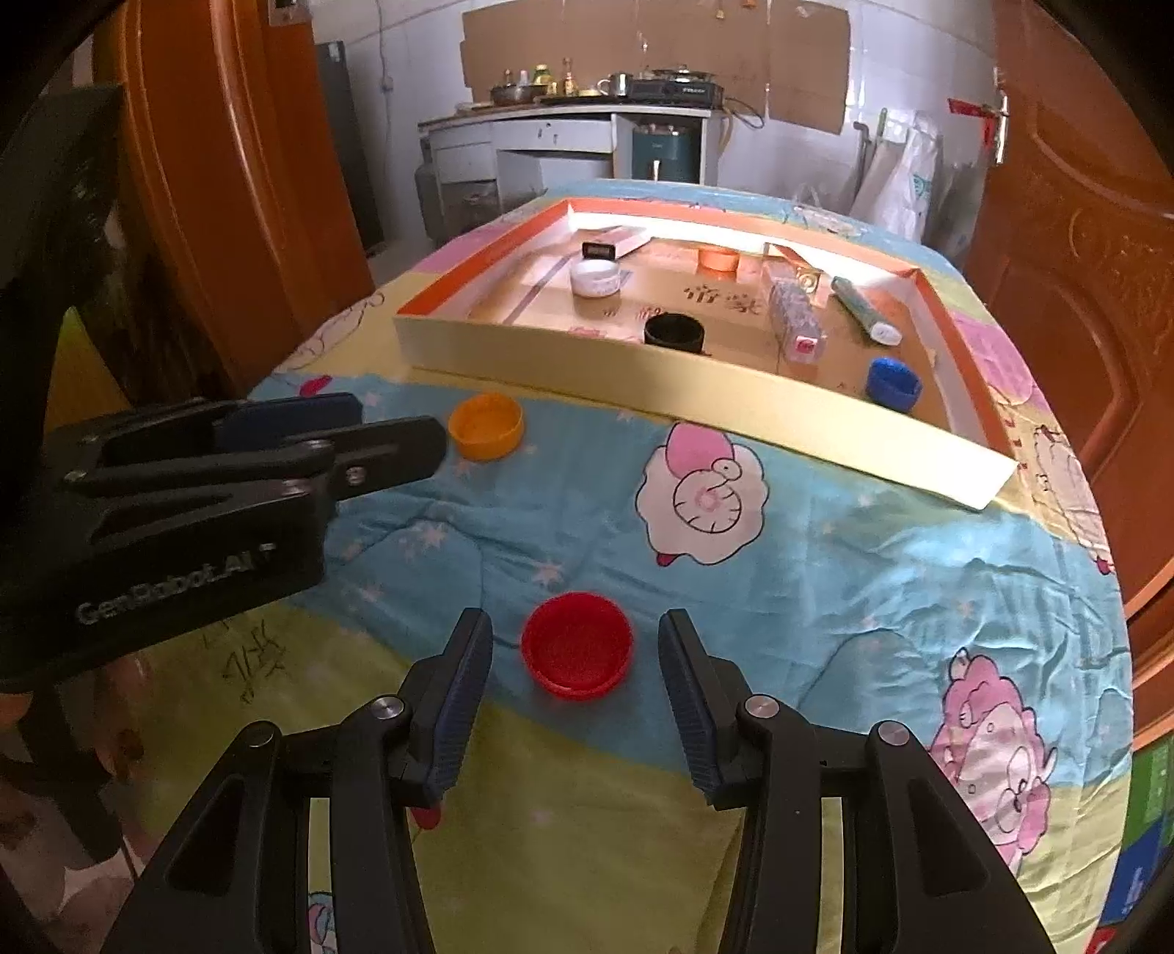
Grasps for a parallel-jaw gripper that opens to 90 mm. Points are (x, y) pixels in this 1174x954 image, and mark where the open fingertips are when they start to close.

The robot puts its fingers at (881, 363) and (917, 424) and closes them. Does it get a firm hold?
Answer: Yes

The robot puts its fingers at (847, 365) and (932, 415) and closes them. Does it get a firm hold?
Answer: Yes

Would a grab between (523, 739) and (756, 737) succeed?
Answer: No

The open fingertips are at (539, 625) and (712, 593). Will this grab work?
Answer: No

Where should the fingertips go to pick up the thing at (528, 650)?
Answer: [[489, 669], [669, 631]]

